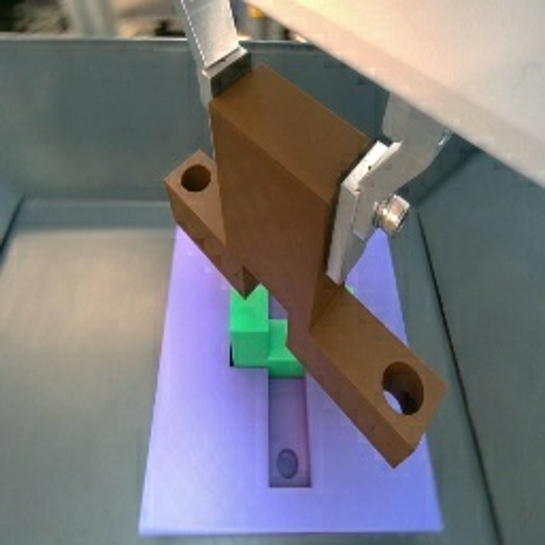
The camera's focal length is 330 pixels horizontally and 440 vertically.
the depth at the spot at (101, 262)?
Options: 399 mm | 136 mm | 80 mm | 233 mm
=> 399 mm
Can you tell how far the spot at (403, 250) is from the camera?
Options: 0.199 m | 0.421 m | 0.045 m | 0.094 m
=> 0.421 m
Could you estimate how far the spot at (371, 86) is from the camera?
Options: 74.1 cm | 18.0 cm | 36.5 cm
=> 36.5 cm
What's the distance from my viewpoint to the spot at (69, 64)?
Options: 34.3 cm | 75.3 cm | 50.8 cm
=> 34.3 cm
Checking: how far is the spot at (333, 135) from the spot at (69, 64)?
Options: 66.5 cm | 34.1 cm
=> 34.1 cm
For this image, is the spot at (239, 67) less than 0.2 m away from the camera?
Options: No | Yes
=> Yes
